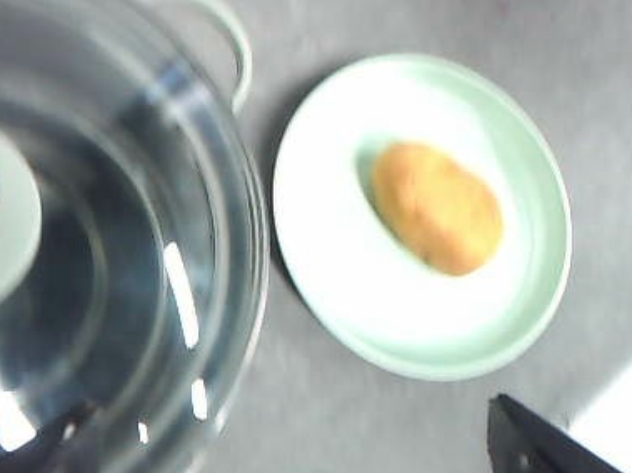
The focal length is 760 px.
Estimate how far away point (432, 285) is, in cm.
48.3
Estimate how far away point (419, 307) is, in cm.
47.6
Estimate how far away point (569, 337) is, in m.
0.508
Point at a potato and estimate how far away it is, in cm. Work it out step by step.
Location: (434, 204)
Endpoints: (377, 160), (493, 252)
Apparent size = sqrt((493 - 377)^2 + (252 - 160)^2) = 148 px
Real size: about 9.0 cm
Distance from the camera = focal length * real size / apparent size = 760 * 9.0 / 148 = 46.2 cm
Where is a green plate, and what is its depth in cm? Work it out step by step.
Location: (422, 322)
Endpoints: (422, 57), (422, 377)
Apparent size = 377 - 57 = 320 px
Real size: about 20.4 cm
Distance from the camera = focal length * real size / apparent size = 760 * 20.4 / 320 = 48.4 cm
